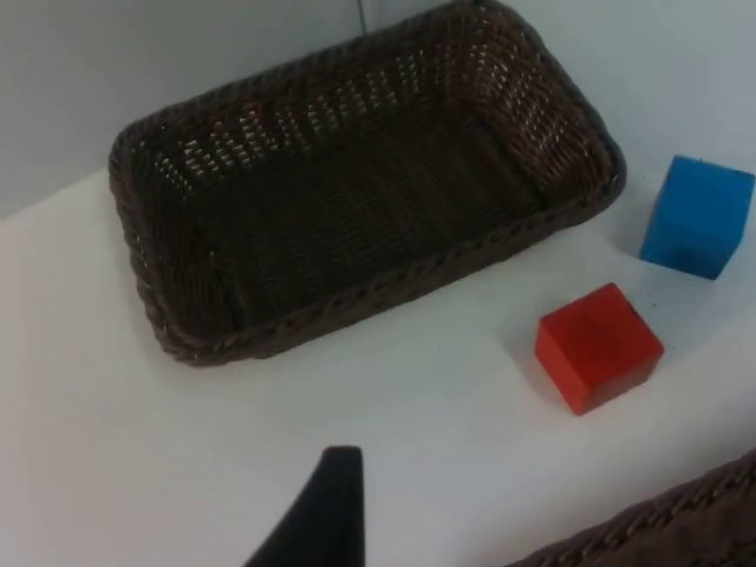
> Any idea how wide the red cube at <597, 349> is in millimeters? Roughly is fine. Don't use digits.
Sixty-three millimetres
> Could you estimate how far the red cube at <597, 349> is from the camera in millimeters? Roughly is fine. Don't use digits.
Four hundred millimetres
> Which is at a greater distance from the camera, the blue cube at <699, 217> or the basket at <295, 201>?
The basket
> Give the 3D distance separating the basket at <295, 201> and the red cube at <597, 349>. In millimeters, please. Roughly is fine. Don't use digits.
Two hundred thirty-one millimetres
